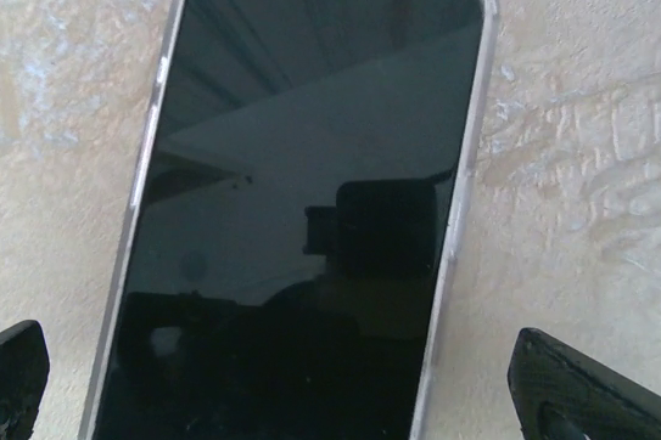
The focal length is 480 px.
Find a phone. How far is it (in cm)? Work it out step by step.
Location: (297, 203)
Opposite edges: (131, 194), (454, 253)
Apparent size = sqrt((454 - 131)^2 + (253 - 194)^2) = 328 px
True size ≈ 7.5 cm
Depth = focal length * true size / apparent size = 480 * 7.5 / 328 = 11.0 cm
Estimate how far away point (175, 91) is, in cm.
11.5
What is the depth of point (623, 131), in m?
0.110
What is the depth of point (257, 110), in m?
0.111
